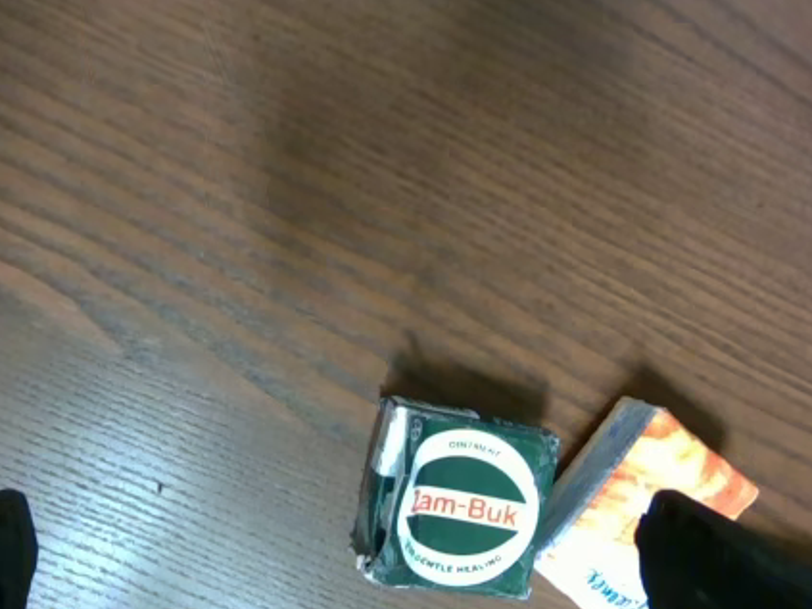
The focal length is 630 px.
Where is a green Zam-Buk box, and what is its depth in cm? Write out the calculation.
Pixel: (461, 469)
Opposite edges: (435, 588), (471, 413)
Span in pixels = √((471 − 435)² + (588 − 413)²) = 179 px
Real span ≈ 6.2 cm
Depth = focal length × real span / span in pixels = 630 × 6.2 / 179 = 21.8 cm
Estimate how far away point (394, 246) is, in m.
0.24
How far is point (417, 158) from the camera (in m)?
0.24
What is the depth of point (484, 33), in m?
0.24
